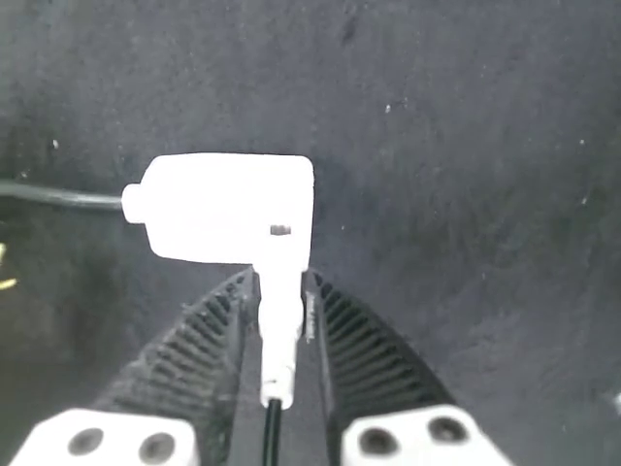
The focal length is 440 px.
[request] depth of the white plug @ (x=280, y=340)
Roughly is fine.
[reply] 12 cm
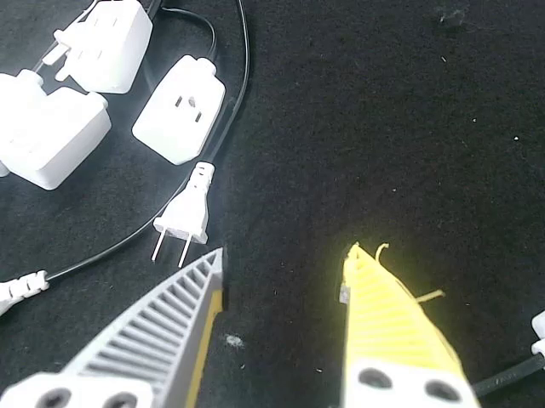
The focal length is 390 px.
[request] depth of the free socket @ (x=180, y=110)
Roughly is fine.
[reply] 18 cm
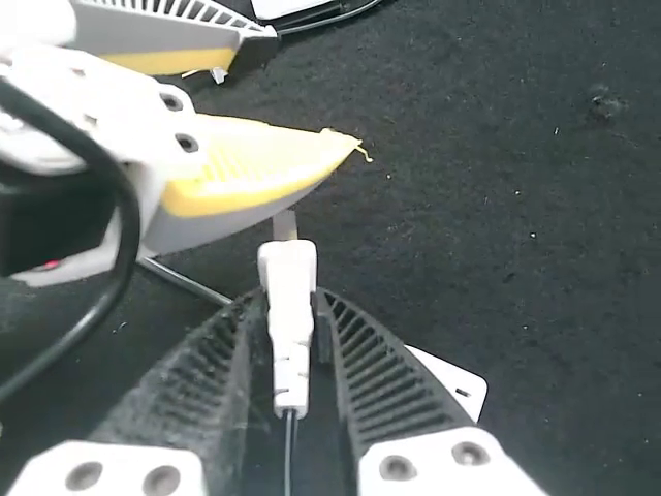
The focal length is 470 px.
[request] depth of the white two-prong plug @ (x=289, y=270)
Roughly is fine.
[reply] 12 cm
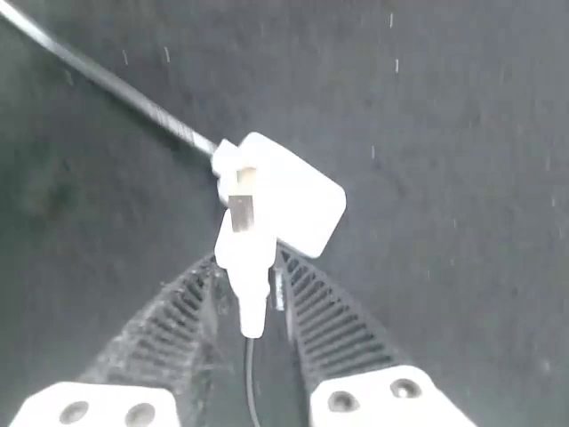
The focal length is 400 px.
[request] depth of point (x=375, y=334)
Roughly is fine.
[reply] 9 cm
